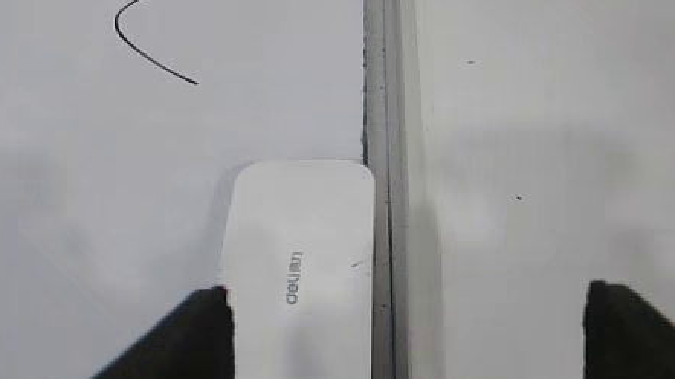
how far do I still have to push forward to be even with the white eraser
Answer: About 143 mm along the axis.
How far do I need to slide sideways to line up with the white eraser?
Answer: Estimate: 40 mm to the left.
